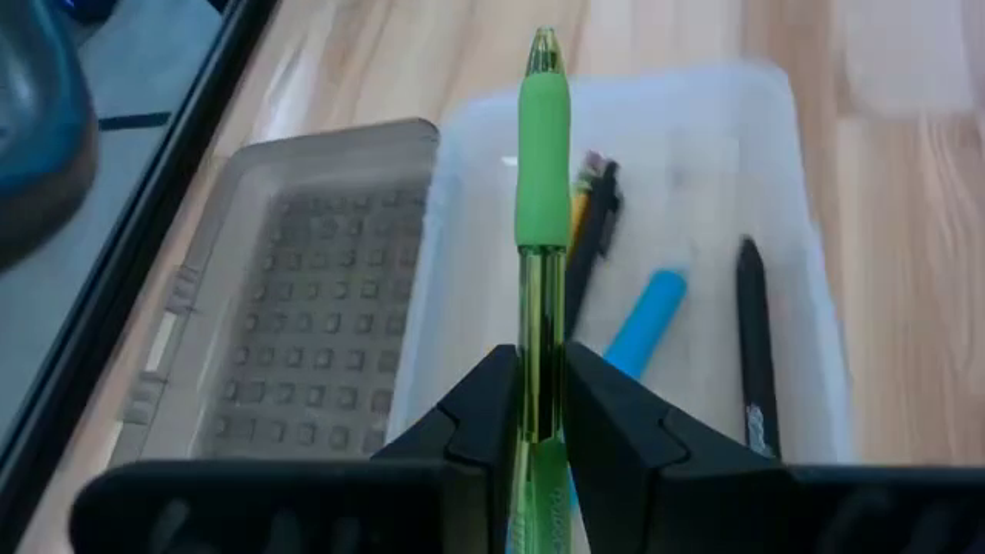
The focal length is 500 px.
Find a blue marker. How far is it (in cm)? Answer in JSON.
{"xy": [645, 325], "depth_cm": 17.4}
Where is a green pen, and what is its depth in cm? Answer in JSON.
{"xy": [537, 231], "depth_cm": 9.4}
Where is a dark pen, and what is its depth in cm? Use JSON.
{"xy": [750, 354], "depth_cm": 16.6}
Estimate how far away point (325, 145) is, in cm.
25.3
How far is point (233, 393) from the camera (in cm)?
23.7
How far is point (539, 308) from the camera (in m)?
0.095
